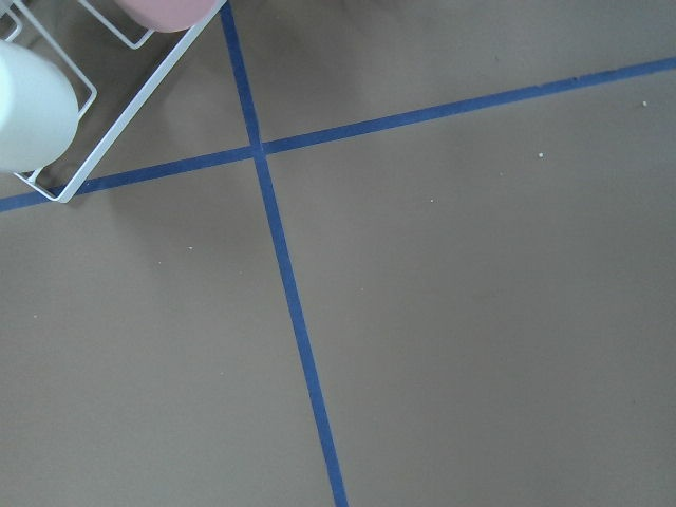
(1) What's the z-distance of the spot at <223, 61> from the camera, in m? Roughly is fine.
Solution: Roughly 0.38m.
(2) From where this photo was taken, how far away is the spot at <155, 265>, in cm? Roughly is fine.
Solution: About 37cm from the camera.
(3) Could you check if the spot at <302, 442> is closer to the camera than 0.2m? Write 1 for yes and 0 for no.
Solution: 0
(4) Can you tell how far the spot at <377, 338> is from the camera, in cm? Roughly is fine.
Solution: Depth: 38cm.
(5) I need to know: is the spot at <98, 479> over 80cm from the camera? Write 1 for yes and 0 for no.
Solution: 0
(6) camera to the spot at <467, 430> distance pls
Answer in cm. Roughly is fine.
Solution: Somewhere near 39cm.
